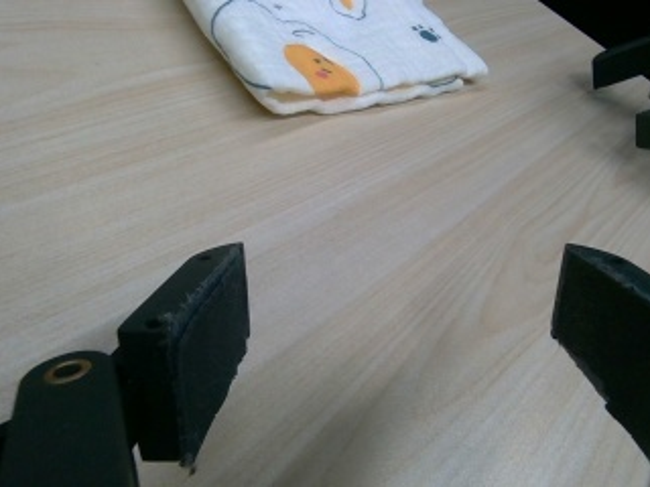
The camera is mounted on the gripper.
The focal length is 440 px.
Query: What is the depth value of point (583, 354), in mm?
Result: 84
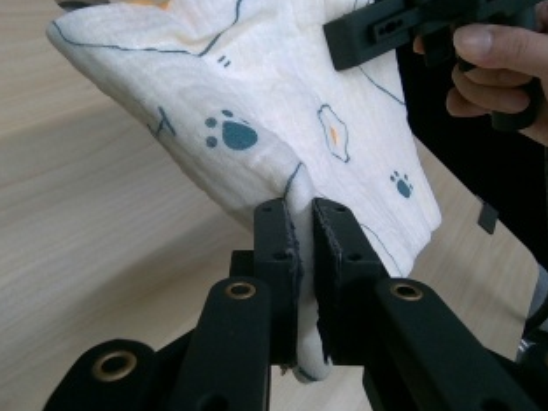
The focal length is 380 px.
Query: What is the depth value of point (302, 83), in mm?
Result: 171
